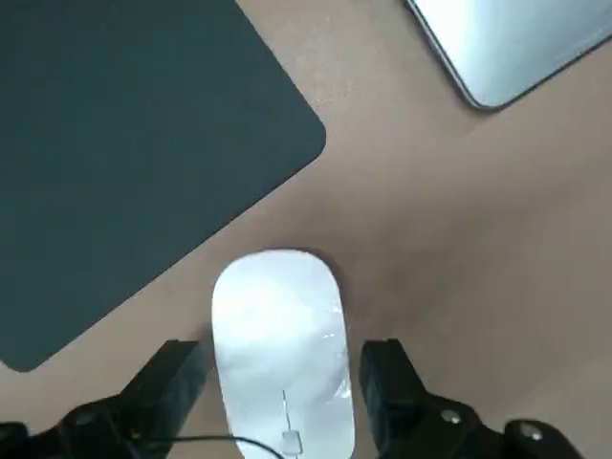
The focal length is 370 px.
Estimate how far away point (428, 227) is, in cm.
16.4
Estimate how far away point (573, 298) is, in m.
0.164
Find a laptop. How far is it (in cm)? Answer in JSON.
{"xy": [498, 47], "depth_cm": 13.9}
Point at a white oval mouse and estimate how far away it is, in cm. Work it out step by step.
Pixel: (279, 334)
Opposite edges: (216, 363), (347, 350)
Size in the image = sqrt((347 - 216)^2 + (363 - 350)^2) = 132 px
Physical size: about 5.9 cm
Distance = focal length * physical size / size in the image = 370 * 5.9 / 132 = 16.5 cm
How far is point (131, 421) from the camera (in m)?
0.097
